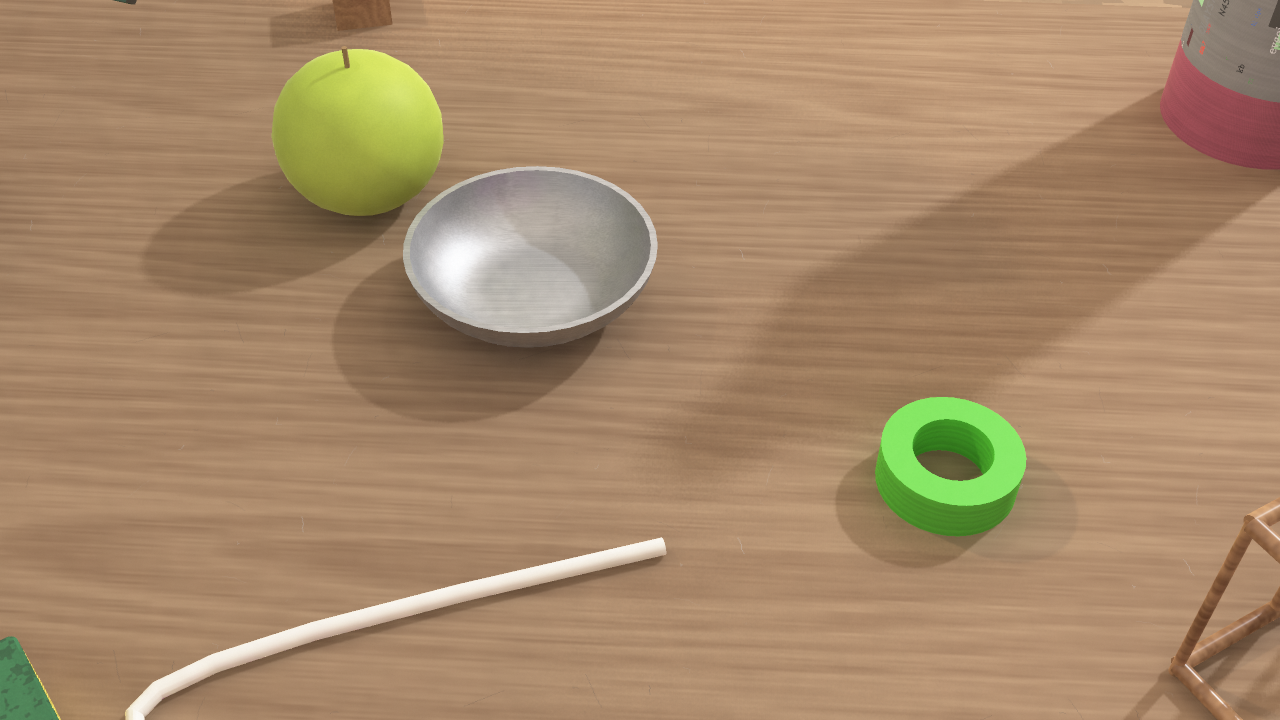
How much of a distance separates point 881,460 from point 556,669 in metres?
0.152

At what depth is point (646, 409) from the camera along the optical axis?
581mm

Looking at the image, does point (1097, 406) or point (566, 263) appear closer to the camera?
point (1097, 406)

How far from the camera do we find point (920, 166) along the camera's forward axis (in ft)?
2.295

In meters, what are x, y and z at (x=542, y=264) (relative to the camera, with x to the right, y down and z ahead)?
(-0.045, -0.044, 0.639)

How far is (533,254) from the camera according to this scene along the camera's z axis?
0.644 m

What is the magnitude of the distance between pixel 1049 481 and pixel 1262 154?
25.4 centimetres

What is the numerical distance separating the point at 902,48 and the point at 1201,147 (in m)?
0.169

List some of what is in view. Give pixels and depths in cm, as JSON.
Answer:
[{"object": "bowl", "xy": [530, 255], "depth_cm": 64.3}]

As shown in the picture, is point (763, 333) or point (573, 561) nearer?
point (573, 561)

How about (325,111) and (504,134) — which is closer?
(325,111)

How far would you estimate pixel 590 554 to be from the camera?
1.708ft

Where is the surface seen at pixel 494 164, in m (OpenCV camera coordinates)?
(-0.074, -0.099, 0.698)

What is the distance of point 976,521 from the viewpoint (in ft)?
1.738

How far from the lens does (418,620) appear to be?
0.507 meters

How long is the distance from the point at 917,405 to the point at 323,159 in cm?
28.4

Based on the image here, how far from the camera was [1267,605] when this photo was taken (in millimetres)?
506

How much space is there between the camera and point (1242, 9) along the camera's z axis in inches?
25.76
